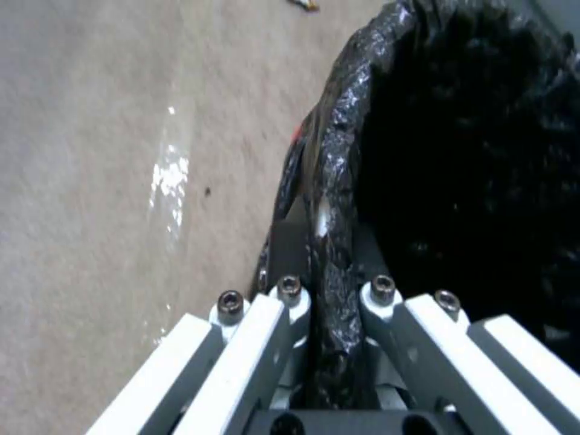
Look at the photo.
What's the length of the vector from pixel (x=185, y=126) to pixel (x=519, y=165)?
A: 0.269 metres
B: 0.409 metres
B: 0.409 metres
Which is more close to camera, pixel (x=65, y=324) or pixel (x=302, y=313)?
A: pixel (x=302, y=313)
B: pixel (x=65, y=324)
A: pixel (x=302, y=313)
Tell me the distance from the camera to pixel (x=337, y=235).
A: 0.022 metres
B: 0.101 metres
C: 0.047 metres
D: 0.010 metres
B: 0.101 metres
Ranking pixel (x=364, y=331) and pixel (x=185, y=126) by distance from the camera, which comes out farther?
A: pixel (x=185, y=126)
B: pixel (x=364, y=331)
A: pixel (x=185, y=126)
